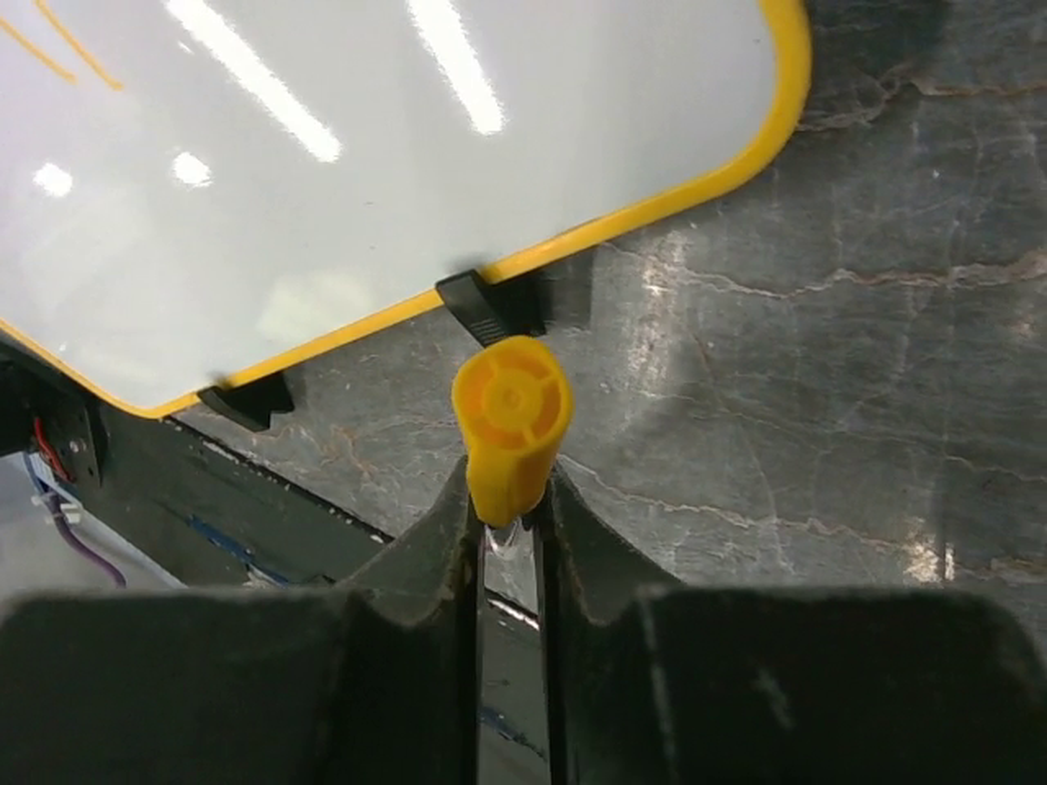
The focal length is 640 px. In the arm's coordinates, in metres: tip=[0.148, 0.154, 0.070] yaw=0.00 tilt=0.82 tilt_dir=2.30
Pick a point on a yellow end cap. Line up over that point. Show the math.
Yellow end cap: pixel (511, 393)
Where the gripper would land: (626, 403)
Gap right in the picture: about 0.043 m (as if seen from straight overhead; perspective puts the point's pixel left of the landing spot)
Gap up in the picture: about 0.041 m
Picture right, in the arm's axes = (cos(yaw), sin(yaw)) = (cos(0.00), sin(0.00)) = (1.000, 0.000)
Picture up, in the arm's axes = (-sin(yaw), cos(yaw)) = (0.000, 1.000)
Move = gap right * picture right + gap up * picture up = 0.043 * (1.000, 0.000) + 0.041 * (0.000, 1.000) = (0.043, 0.041) m
Target = tip + move = (0.148, 0.154) + (0.043, 0.041) = (0.191, 0.195) m
Length of the move = sqrt(0.043^2 + 0.041^2) = 0.059 m
Already lined up (within 0.02 m)? 0.059 >= 0.02, so no
